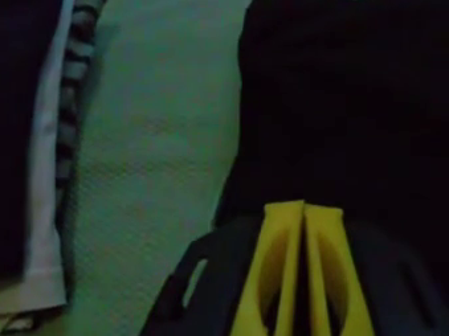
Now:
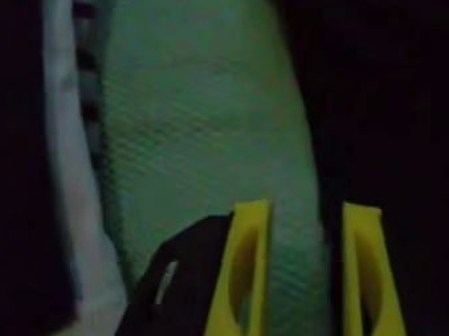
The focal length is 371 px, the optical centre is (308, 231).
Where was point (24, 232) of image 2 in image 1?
[0, 212]
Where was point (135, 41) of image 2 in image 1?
[108, 108]
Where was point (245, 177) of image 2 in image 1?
[160, 203]
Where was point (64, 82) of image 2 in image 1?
[46, 127]
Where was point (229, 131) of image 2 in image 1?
[156, 171]
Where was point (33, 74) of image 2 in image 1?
[26, 119]
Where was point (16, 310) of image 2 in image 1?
out of view
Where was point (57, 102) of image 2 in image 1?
[39, 139]
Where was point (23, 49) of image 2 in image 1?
[21, 102]
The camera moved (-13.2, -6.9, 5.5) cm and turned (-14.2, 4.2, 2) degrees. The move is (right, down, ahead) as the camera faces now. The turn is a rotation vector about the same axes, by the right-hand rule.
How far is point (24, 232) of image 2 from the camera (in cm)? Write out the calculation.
Same point in image 1: (0, 212)
Lens distortion: too large to triangulate
Depth ≈ 17.8 cm
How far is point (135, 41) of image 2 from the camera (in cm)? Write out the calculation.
Same point in image 1: (108, 108)
Lens distortion: too large to triangulate
Depth ≈ 29.2 cm
